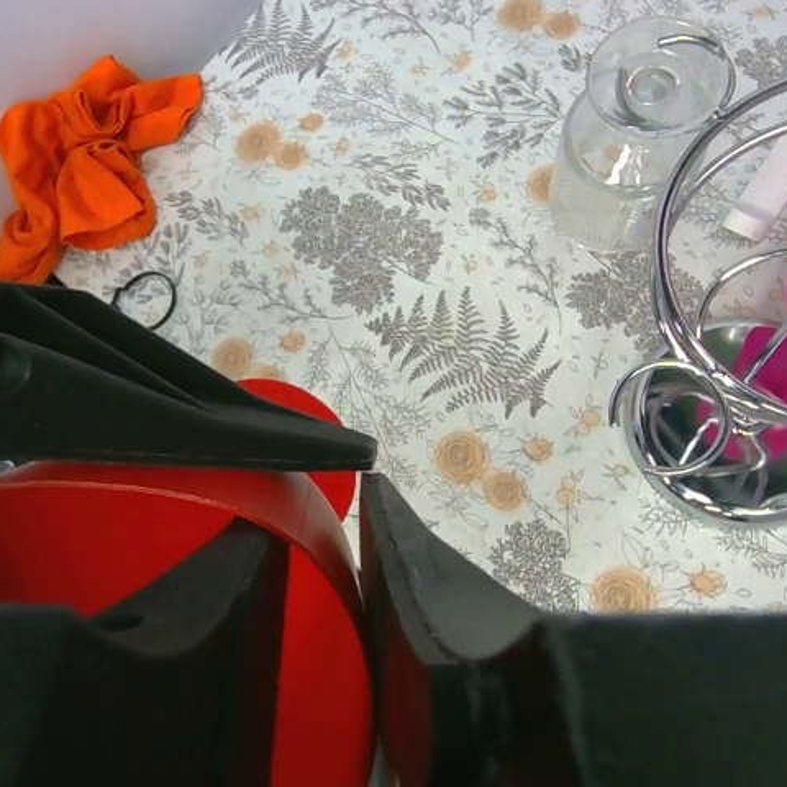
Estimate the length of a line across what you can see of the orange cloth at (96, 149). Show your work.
Physical span: about 17.4 cm
Endpoints: (95, 247), (98, 62)
Apparent span = sqrt((98 - 95)^2 + (247 - 62)^2) = 185 px
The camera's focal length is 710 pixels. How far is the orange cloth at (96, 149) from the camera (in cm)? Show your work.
Distance from the camera = focal length * physical span / apparent span = 710 * 17.4 / 185 = 66.8 cm
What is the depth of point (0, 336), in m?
0.101
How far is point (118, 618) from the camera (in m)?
0.075
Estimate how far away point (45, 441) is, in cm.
10.8
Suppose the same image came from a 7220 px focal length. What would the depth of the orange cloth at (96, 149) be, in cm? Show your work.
Distance from the camera = focal length * physical span / apparent span = 7220 * 17.4 / 185 = 679.1 cm
